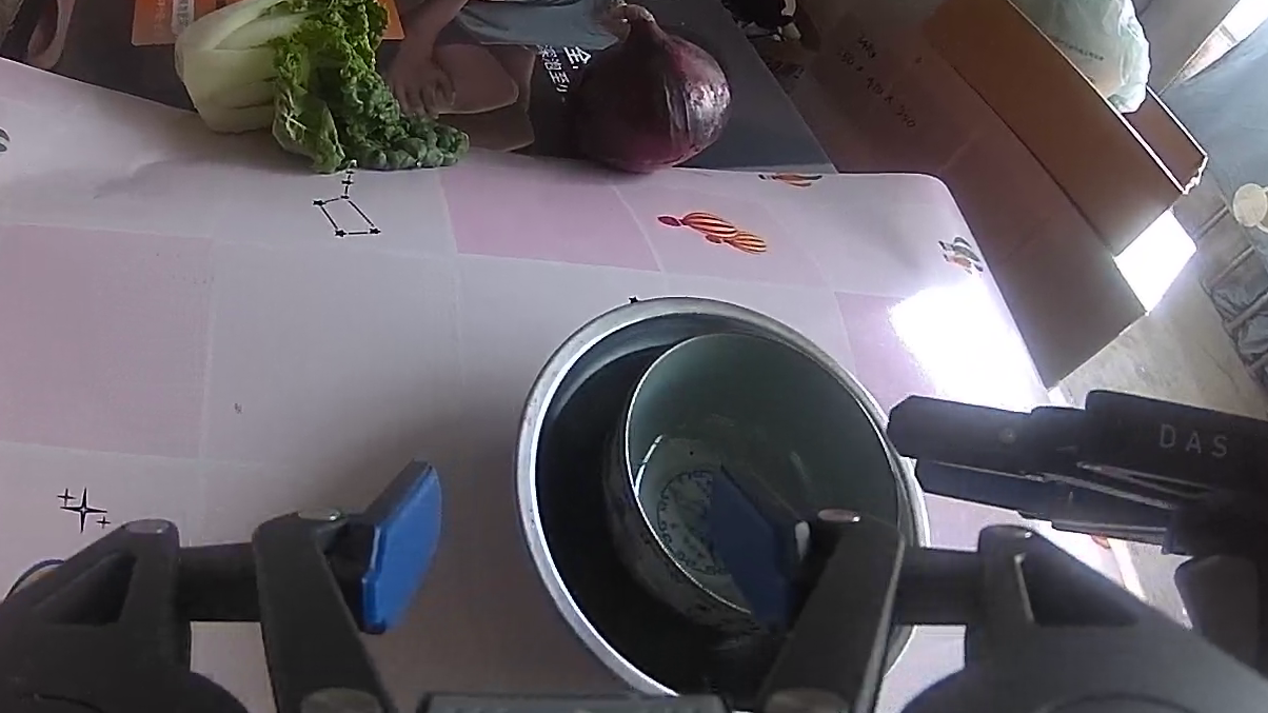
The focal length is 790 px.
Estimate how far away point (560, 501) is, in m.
0.253
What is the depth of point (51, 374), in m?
0.251
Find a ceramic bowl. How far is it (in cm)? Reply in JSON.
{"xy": [758, 409], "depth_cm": 30.5}
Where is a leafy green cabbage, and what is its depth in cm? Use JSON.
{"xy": [316, 72], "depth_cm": 38.3}
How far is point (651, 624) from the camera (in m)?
0.236
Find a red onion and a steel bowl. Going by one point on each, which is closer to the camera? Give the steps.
Red onion: at (653, 103), depth ~ 44.9 cm
Steel bowl: at (541, 420), depth ~ 26.0 cm
Comparison: 26.0 < 44.9
Answer: steel bowl
